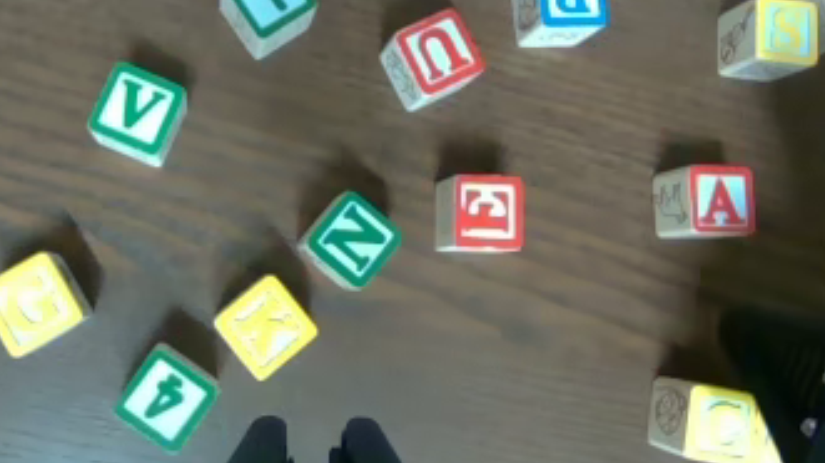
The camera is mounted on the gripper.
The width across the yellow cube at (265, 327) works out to 1.2 inches.
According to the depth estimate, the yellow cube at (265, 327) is 12.4 inches from the camera.
